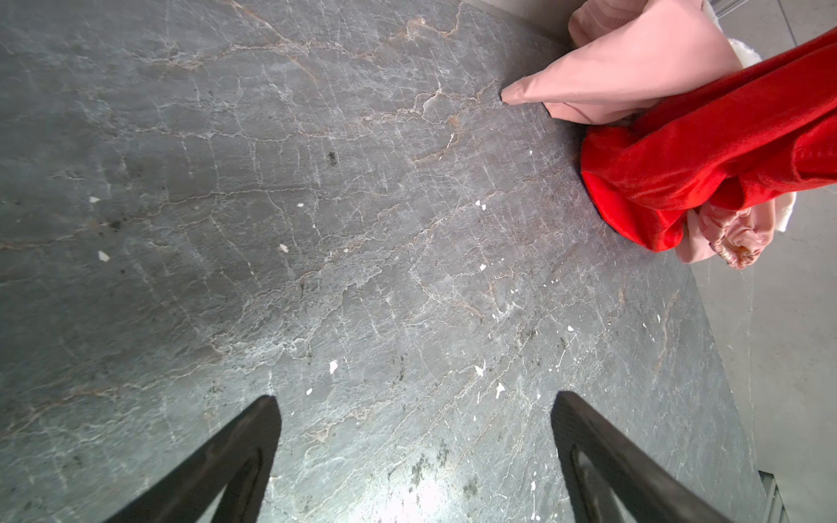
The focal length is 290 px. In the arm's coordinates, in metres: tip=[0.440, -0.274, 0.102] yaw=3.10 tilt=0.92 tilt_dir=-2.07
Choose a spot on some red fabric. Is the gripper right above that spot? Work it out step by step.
Red fabric: pixel (736, 142)
Where the gripper would land: (337, 391)
Offset right in the image ≈ 0.283 m
Offset up in the image ≈ 0.176 m
Image right, in the arm's axes = (cos(yaw), sin(yaw)) = (cos(3.10), sin(3.10)) = (-0.999, 0.042)
Image up, in the arm's axes = (-sin(yaw), cos(yaw)) = (-0.042, -0.999)
Move = offset right × image right + offset up × image up = 0.283 × (-0.999, 0.042) + 0.176 × (-0.042, -0.999) = (-0.290, -0.164) m
Target = tip + move = (0.440, -0.274) + (-0.290, -0.164) = (0.150, -0.438) m
Distance to move = √((-0.290)² + (-0.164)²) = 0.333 m
Lined up (within 0.02 m)? 0.333 ≥ 0.02, so no
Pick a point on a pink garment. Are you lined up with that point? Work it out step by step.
Pink garment: pixel (652, 59)
Where the gripper would land: (337, 391)
Offset right in the image ≈ 0.229 m
Offset up in the image ≈ 0.254 m
Image right, in the arm's axes = (cos(yaw), sin(yaw)) = (cos(3.10), sin(3.10)) = (-0.999, 0.042)
Image up, in the arm's axes = (-sin(yaw), cos(yaw)) = (-0.042, -0.999)
Move = offset right × image right + offset up × image up = 0.229 × (-0.999, 0.042) + 0.254 × (-0.042, -0.999) = (-0.239, -0.244) m
Target = tip + move = (0.440, -0.274) + (-0.239, -0.244) = (0.201, -0.518) m
Distance to move = √((-0.239)² + (-0.244)²) = 0.342 m
Lined up (within 0.02 m)? 0.342 ≥ 0.02, so no
